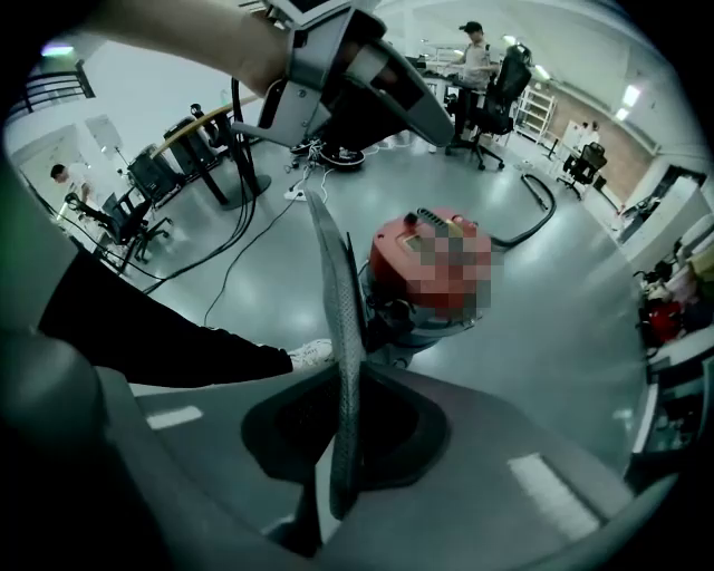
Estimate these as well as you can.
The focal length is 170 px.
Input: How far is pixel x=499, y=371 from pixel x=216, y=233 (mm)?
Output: around 1859 millimeters
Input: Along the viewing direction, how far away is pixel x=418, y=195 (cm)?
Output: around 99.0 centimeters
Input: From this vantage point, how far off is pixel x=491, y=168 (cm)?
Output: around 116.3 centimeters
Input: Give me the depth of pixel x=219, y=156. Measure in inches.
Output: around 105.6 inches
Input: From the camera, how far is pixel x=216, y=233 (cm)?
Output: around 105.6 centimeters
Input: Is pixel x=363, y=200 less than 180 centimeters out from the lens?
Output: yes
